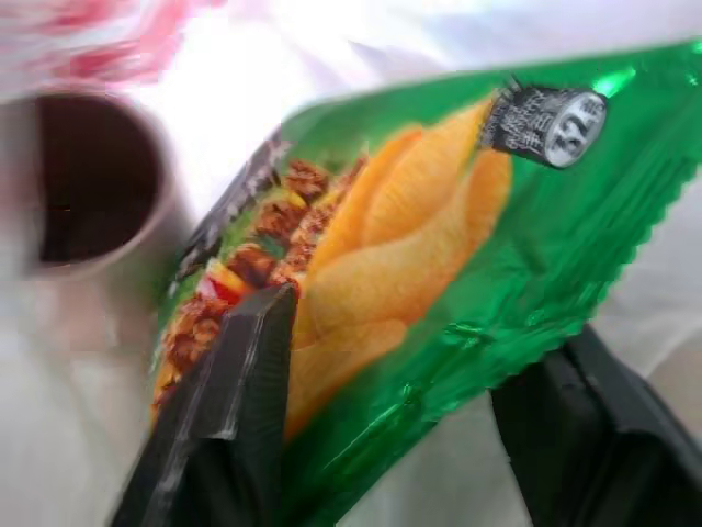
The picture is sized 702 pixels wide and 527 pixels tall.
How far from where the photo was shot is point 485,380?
0.071 meters

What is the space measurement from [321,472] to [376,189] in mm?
60

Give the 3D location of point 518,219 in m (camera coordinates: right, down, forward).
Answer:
(0.031, -0.008, 0.077)

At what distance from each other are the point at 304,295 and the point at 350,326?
0.017 metres

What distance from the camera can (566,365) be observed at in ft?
0.212

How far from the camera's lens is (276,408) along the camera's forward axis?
0.077 meters

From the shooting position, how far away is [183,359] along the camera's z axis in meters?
0.123

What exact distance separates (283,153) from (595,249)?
9.8 cm

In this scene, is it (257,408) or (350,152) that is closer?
(257,408)

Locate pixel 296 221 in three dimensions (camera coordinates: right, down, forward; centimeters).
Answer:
(-1.3, -1.1, 11.8)

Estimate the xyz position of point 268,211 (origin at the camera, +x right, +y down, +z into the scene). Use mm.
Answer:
(-23, -15, 127)

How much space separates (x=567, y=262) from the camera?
0.065 m

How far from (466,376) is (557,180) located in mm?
36

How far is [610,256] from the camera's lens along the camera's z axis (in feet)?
0.212

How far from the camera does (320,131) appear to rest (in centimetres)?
13.0

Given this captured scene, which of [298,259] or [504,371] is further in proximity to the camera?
[298,259]

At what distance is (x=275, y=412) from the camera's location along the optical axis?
76 mm

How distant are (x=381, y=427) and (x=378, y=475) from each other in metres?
0.010

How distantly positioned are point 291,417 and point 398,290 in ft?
0.116

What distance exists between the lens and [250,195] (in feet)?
0.455
